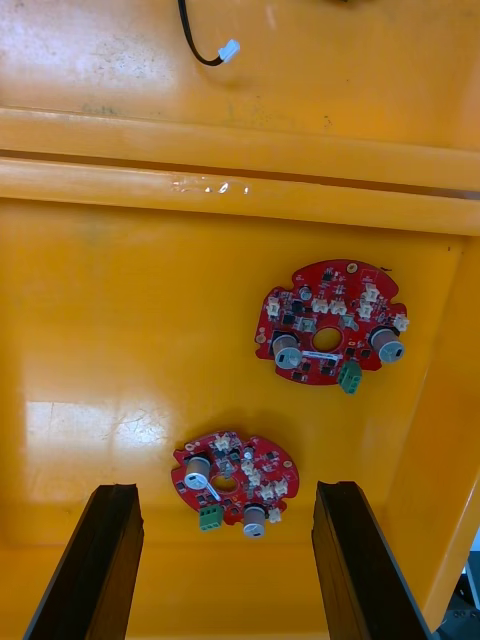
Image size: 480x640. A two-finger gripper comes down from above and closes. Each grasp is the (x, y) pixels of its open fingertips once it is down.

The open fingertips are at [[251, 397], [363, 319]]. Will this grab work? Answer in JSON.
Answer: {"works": false, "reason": "finger_hits_object"}

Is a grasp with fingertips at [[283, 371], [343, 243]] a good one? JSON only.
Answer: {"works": true}

